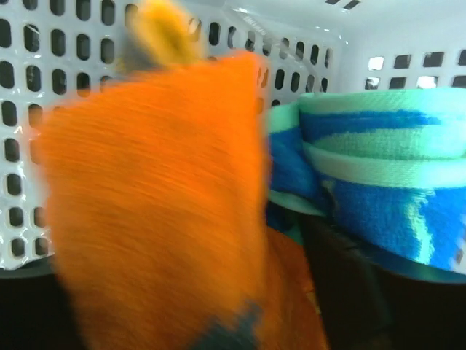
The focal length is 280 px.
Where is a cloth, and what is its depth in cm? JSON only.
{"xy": [379, 156], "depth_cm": 9.1}
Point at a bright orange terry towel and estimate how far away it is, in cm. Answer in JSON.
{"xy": [170, 262], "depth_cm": 7.5}
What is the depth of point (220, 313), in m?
0.077
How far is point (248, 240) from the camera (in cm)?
8.5
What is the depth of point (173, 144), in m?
0.078
